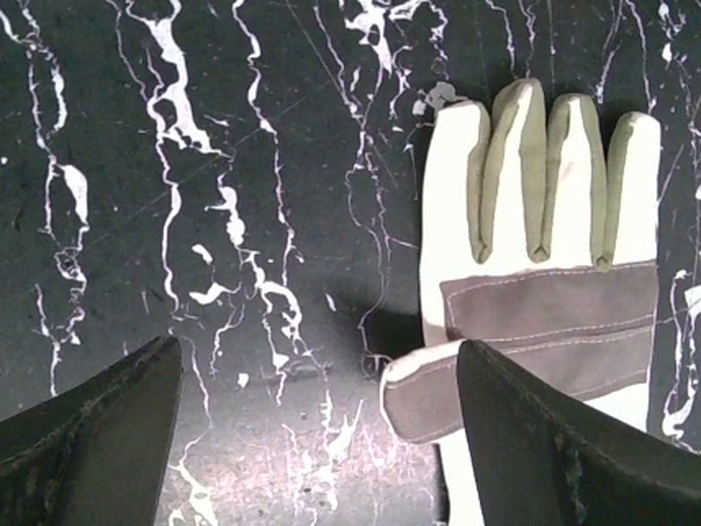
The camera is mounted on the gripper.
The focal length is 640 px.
- Guess how far the surface at (651, 259) is from the lens. [centimeters] Digits only.
= 36
- Is the camera more than 6 cm away from the surface at (117, 408)?
= yep
- Depth order question: does the surface at (59, 18) come after the surface at (449, 249) going away from the camera?
= nope
- The surface at (267, 351) is less than 14 cm from camera, true?
= nope
- How far off is the surface at (328, 410) from whoever took this picture in centimeters? Digits only.
= 34
